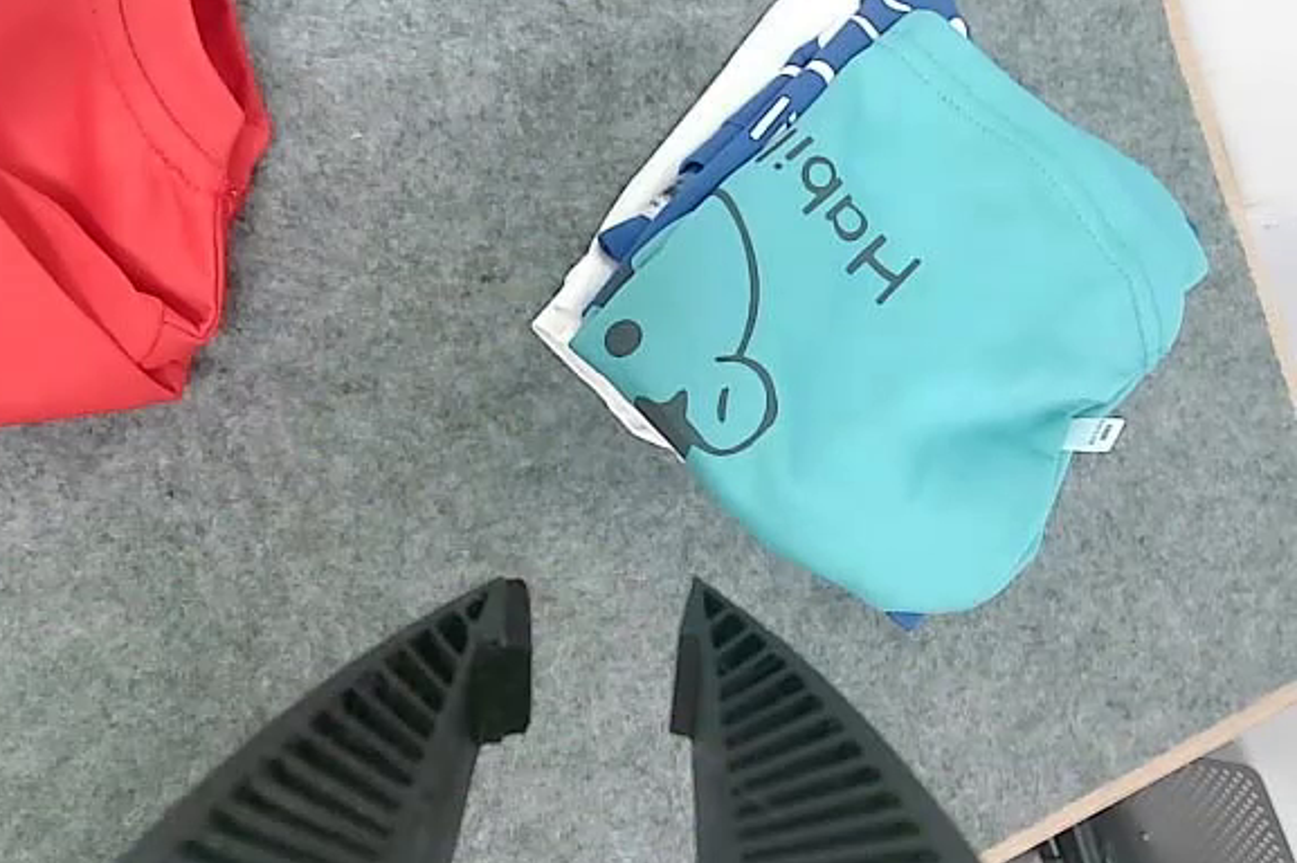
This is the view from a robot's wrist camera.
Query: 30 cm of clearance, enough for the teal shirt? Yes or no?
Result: Yes
